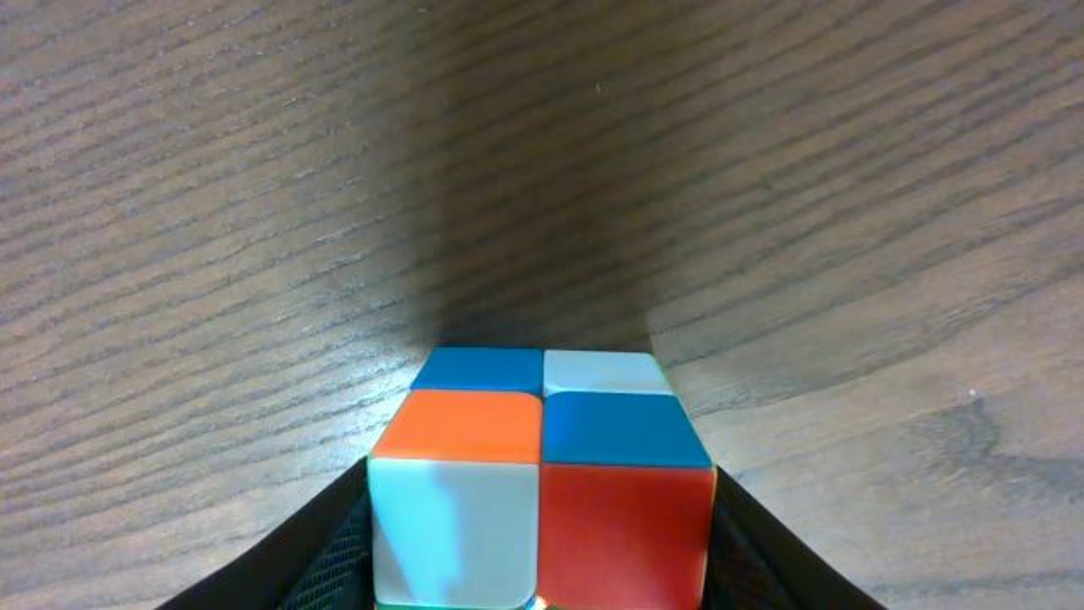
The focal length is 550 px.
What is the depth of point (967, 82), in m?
0.109
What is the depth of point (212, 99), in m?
0.114
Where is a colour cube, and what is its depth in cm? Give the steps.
Position in the image: (544, 471)
Edge pixels: (369, 477), (713, 479)
Span in pixels = √((713 - 369)² + (479 - 477)²) = 344 px
True span ≈ 4.7 cm
Distance = focal length × true span / span in pixels = 550 × 4.7 / 344 = 7.5 cm
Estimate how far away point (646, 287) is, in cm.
12.1
